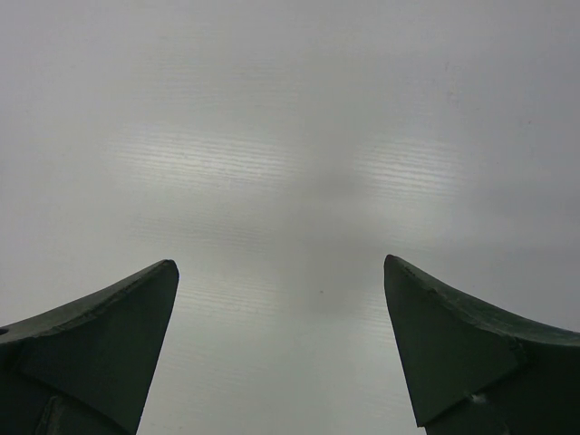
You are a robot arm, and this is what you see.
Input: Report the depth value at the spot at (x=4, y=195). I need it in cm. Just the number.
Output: 36.8
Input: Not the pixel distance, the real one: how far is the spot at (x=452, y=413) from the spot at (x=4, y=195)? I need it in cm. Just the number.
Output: 44.6
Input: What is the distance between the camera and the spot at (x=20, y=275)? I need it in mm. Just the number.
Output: 372
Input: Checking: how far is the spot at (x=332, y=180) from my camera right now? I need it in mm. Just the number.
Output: 304
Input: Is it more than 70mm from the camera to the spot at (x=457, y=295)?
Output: Yep
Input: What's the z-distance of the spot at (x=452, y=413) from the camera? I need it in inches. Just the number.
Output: 3.4
